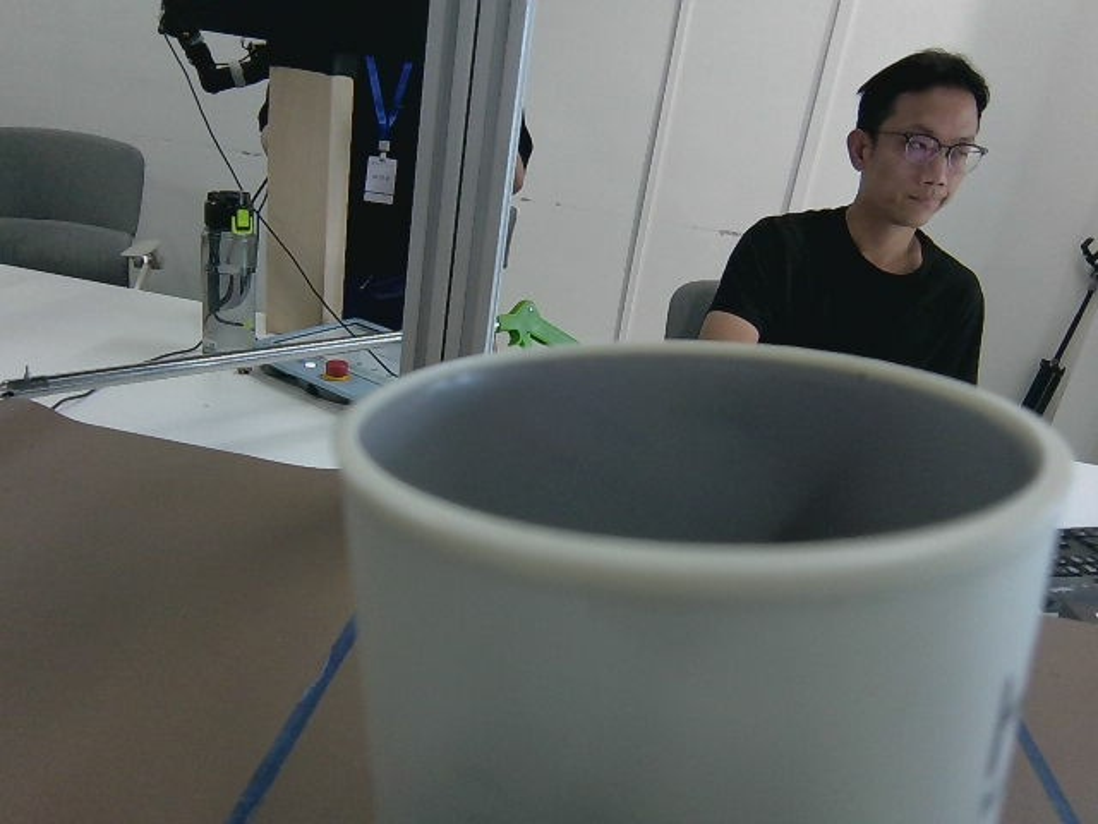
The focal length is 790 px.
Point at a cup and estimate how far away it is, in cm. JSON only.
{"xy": [676, 582], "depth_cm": 7.9}
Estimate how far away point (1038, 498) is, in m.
0.102
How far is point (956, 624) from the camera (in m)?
0.089
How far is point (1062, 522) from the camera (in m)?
1.012
